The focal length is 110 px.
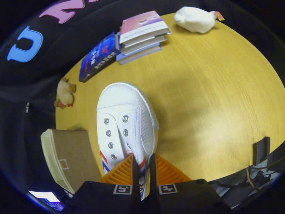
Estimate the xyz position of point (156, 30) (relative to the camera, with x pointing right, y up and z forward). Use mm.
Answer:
(37, 256, 246)

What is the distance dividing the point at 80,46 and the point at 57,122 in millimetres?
606

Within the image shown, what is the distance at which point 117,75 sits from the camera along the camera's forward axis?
1.293 feet

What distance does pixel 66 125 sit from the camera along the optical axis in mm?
525

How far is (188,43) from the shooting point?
28.7 cm

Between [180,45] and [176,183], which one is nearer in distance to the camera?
[176,183]

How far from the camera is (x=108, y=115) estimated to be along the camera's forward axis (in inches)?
5.36

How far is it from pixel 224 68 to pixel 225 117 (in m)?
0.155

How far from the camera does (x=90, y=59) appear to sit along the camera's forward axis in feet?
1.434

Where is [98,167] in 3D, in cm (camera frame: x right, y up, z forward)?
(-17.8, -27.6, 35.4)

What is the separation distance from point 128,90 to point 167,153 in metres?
0.219

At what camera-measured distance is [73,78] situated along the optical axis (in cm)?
58.5

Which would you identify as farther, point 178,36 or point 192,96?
point 178,36

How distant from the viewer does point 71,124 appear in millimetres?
497

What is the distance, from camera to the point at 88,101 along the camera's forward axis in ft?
1.469

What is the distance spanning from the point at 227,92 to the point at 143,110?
234mm

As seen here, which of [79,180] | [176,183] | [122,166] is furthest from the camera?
[79,180]

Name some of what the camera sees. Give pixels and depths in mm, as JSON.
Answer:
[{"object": "yellow worktop", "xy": [213, 97], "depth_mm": 232}]
